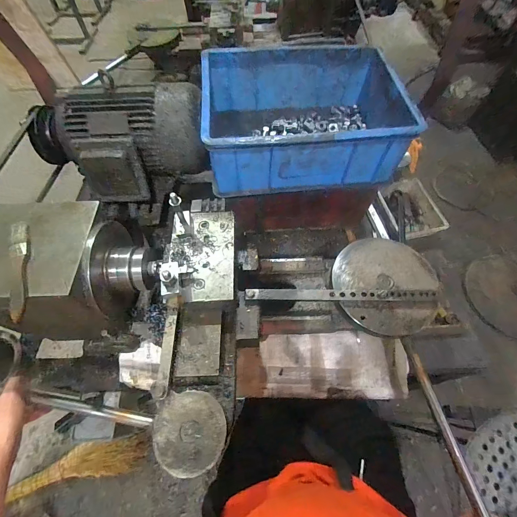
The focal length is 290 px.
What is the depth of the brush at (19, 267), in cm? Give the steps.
Edges: (19, 222), (18, 323)
Real size parallel to the image plane ≈ 13.7 cm
Size in pixels = √((19 − 18)² + (323 − 222)²) = 101 px
Distance = focal length × real size / size in pixels = 290 × 13.7 / 101 = 39.3 cm
